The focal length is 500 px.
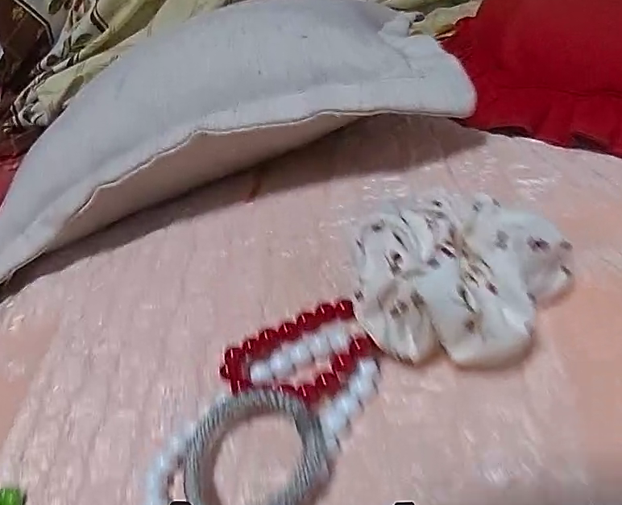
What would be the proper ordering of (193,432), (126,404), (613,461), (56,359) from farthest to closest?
(56,359) → (126,404) → (193,432) → (613,461)

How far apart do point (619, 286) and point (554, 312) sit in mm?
35

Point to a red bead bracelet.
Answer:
[284, 334]

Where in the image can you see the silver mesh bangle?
(259, 464)

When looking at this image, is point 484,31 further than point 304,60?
Yes

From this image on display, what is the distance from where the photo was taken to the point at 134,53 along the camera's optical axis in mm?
395

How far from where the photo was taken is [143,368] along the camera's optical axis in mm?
243

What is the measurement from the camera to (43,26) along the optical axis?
2.685ft

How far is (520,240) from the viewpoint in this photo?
167 millimetres

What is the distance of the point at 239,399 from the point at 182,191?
0.215 metres

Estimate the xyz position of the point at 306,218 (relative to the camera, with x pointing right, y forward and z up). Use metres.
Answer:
(-0.002, 0.297, 0.020)

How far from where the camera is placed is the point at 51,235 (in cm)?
35.5

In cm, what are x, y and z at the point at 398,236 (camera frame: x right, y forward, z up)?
(3.4, 19.2, 0.7)

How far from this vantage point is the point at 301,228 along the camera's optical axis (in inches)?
11.45

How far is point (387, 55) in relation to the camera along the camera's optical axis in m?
0.276

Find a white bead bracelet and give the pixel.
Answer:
(344, 399)

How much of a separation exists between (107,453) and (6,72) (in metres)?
0.945

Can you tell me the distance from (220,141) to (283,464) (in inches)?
7.77

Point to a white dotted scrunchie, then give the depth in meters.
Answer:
[457, 291], 0.161 meters

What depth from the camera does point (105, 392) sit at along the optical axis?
0.784 ft

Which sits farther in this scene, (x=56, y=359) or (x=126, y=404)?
(x=56, y=359)
